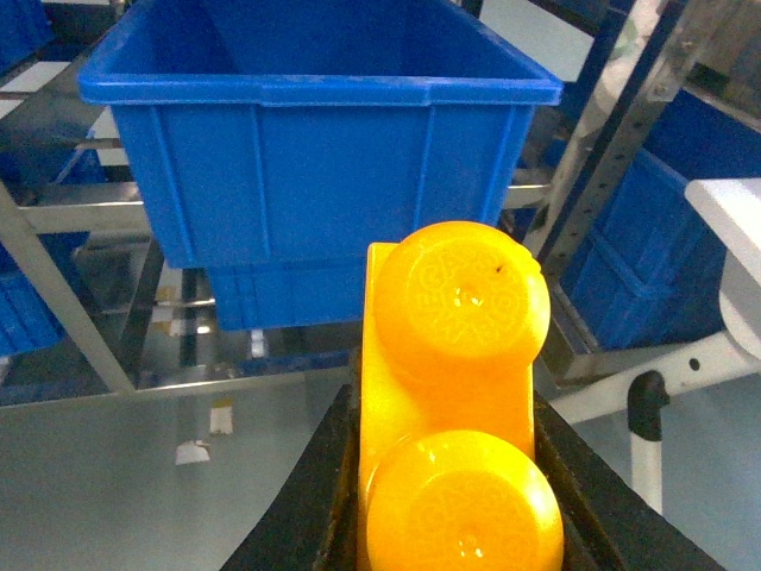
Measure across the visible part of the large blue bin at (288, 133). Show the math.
True size ≈ 30.9 cm
Edge pixels: (120, 133), (524, 133)
Size in pixels = 524 - 120 = 404 px
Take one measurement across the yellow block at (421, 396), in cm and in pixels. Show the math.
True size ≈ 2.7 cm
Edge pixels: (362, 396), (530, 396)
Size in pixels = 530 - 362 = 168 px
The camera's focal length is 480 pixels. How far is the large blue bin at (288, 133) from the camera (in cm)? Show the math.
Distance = focal length · true size / size in pixels = 480 · 30.9 / 404 = 36.7 cm
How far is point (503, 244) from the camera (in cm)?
7.2
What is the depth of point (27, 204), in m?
0.498
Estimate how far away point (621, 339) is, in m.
0.841
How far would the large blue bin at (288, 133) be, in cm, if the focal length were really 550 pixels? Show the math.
Distance = focal length · true size / size in pixels = 550 · 30.9 / 404 = 42.1 cm
